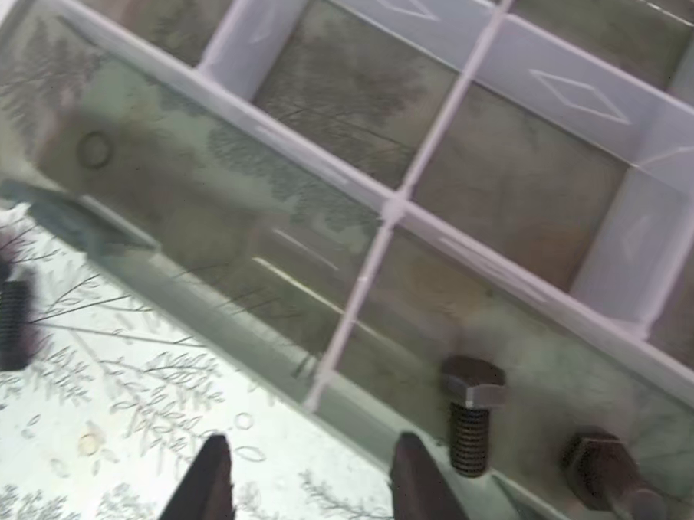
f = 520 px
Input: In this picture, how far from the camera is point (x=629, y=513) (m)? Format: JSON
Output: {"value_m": 0.172}
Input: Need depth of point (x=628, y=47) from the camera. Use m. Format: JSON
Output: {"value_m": 0.209}
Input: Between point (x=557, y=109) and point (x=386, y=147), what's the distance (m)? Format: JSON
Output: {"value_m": 0.065}
